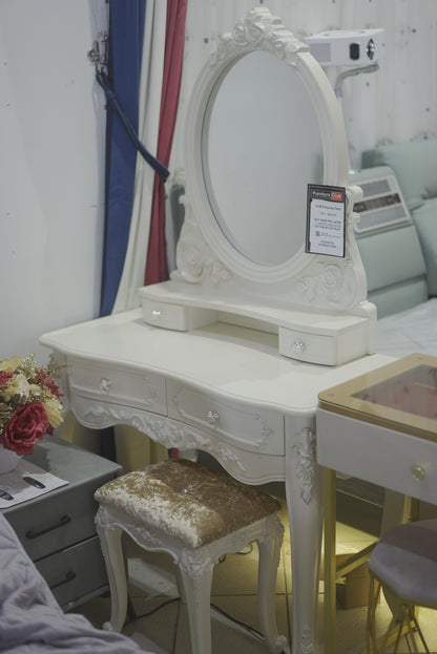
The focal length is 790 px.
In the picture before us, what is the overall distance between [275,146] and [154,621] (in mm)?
1369

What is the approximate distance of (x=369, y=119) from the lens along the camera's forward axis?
3492mm

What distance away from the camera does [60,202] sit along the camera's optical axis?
95.5 inches

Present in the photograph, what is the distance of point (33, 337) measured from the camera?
2.46m

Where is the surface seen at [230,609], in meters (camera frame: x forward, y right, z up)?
(2.25, 0.03, -0.81)

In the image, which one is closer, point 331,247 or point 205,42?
point 331,247

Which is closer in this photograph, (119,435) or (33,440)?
(33,440)

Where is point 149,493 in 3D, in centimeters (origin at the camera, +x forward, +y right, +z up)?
(197, -17, -42)

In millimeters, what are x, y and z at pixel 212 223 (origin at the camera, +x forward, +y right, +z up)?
(2299, -17, 304)

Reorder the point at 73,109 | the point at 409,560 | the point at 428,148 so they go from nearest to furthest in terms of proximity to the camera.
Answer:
1. the point at 409,560
2. the point at 73,109
3. the point at 428,148

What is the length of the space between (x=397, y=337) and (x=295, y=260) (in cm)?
77

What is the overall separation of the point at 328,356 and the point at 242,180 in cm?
58

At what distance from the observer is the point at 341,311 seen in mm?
2055

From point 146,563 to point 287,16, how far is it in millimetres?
2038

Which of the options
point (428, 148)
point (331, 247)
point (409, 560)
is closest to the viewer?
point (409, 560)

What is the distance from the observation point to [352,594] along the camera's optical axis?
7.23 ft

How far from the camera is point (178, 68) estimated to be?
8.33ft

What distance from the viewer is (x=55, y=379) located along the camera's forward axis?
2377 mm

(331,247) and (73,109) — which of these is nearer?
(331,247)

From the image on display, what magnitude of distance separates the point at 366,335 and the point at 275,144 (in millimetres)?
567

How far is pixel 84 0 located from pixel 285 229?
95 cm

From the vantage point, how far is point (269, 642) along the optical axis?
205 cm

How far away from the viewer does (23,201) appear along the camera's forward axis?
234 centimetres
